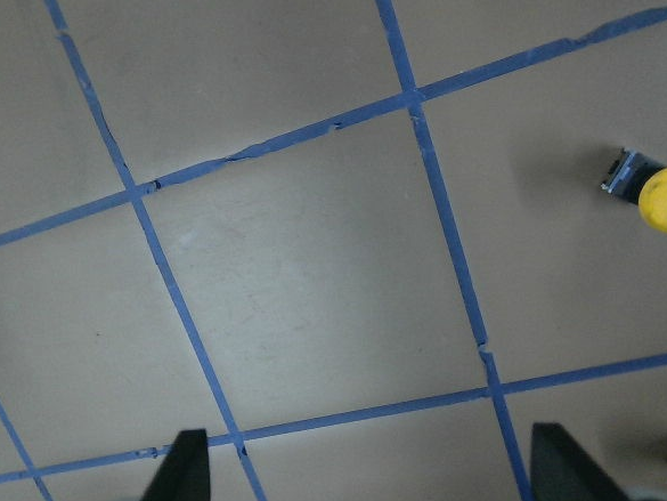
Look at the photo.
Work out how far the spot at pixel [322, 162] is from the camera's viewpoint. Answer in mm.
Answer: 398
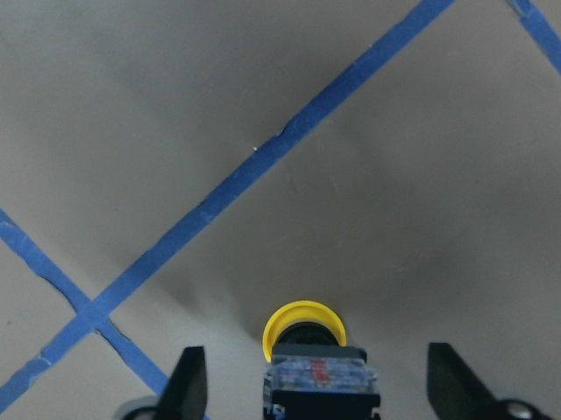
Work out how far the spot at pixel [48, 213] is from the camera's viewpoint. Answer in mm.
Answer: 187
